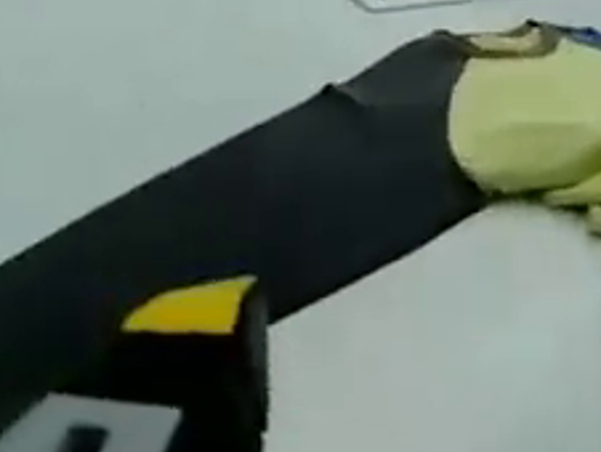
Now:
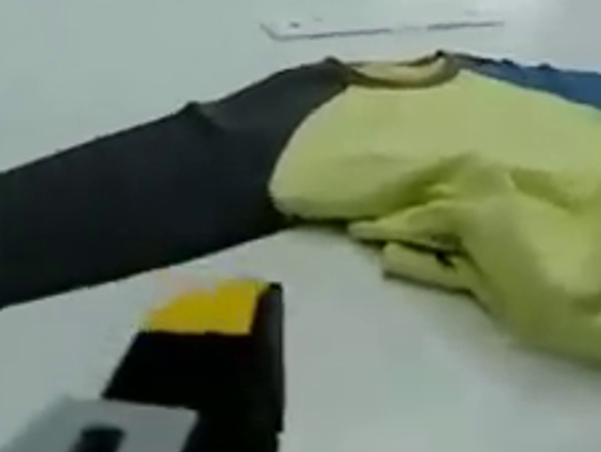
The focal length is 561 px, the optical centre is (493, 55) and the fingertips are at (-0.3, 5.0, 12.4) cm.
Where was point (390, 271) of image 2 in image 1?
[597, 231]
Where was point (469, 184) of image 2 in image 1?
out of view
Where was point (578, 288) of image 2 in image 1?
out of view
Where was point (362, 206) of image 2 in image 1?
[561, 174]
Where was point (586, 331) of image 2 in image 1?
out of view
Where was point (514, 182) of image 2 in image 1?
out of view
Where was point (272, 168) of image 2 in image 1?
[448, 145]
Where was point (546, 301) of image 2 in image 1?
out of view
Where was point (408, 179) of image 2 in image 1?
[597, 146]
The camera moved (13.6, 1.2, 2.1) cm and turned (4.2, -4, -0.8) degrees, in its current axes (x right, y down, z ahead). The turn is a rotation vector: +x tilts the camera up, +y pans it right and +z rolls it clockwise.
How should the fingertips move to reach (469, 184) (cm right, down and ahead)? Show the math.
Same point in image 1: out of view, so can't triangulate
Depth by eye ≈ 30.5 cm
Right of the camera ≈ -1.3 cm
Down from the camera ≈ 7.2 cm
From the fingertips = (right, down, depth) - fingertips = (-1.3, 7.2, 30.5) - (-0.3, 5.0, 12.4) = (-1.0, 2.2, 18.1) cm
Is that point where the fingertips would close? no
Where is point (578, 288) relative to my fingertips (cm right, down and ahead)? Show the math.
Same point in image 1: out of view, so can't triangulate
Depth by eye ≈ 24.6 cm
Right of the camera ≈ 4.0 cm
Down from the camera ≈ 11.0 cm
From the fingertips = (right, down, depth) - fingertips = (4.0, 11.0, 24.6) - (-0.3, 5.0, 12.4) = (4.3, 6.0, 12.2) cm
Is that point where the fingertips would close? no
